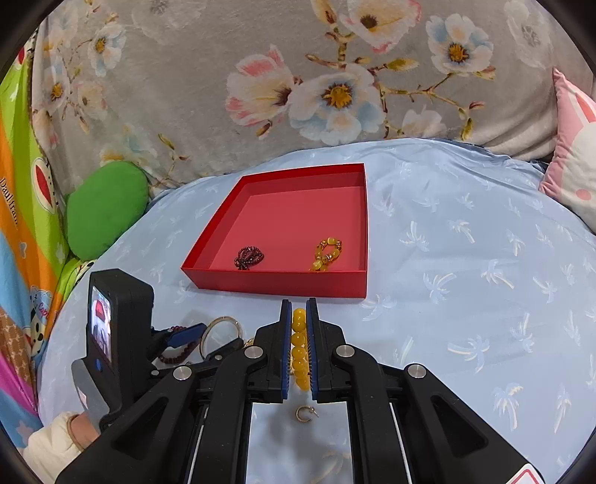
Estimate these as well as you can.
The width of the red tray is 0.250 m.
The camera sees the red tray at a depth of 0.401 m.
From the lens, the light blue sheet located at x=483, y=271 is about 0.226 m away.
